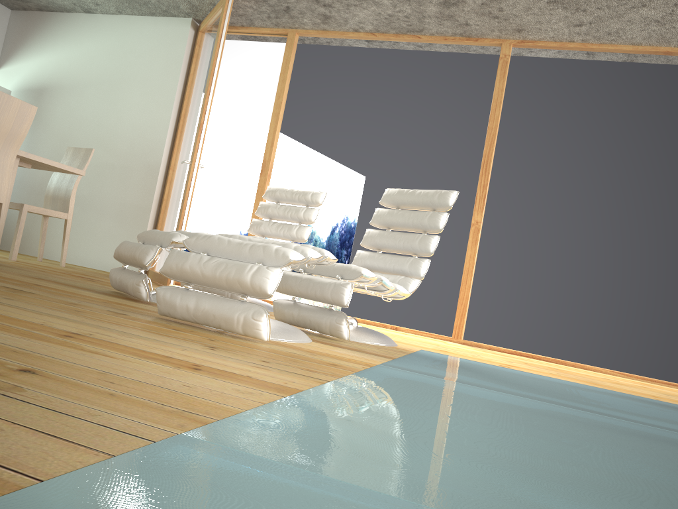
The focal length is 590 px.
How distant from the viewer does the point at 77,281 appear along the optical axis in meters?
3.64

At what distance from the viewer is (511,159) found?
4599 millimetres

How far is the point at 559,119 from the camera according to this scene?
453 cm

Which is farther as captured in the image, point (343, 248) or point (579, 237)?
point (343, 248)

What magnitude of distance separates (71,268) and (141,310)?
8.47 ft

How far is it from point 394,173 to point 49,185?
293 cm

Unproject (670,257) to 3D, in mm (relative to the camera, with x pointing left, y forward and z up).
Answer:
(-2365, 4188, -147)

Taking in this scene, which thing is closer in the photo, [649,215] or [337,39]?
[649,215]

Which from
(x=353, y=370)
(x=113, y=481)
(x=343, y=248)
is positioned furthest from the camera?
(x=343, y=248)

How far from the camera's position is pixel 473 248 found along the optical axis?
180 inches

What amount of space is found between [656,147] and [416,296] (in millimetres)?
2088

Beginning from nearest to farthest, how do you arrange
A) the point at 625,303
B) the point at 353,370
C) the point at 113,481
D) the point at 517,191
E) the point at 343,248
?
1. the point at 113,481
2. the point at 353,370
3. the point at 625,303
4. the point at 517,191
5. the point at 343,248

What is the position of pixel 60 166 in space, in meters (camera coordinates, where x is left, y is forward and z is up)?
(1.97, 4.15, 0.50)

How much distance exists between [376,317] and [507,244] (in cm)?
118

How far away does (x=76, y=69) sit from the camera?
5.78 m

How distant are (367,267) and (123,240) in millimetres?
2760

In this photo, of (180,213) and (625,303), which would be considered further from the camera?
(180,213)

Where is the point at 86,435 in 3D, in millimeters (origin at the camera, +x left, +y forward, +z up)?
(372, 863, -291)

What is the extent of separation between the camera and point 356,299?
4.81m

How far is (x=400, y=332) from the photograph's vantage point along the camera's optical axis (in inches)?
179

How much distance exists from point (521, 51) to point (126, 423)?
14.8ft

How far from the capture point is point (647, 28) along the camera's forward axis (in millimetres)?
4142

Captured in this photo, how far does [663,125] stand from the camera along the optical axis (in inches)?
170
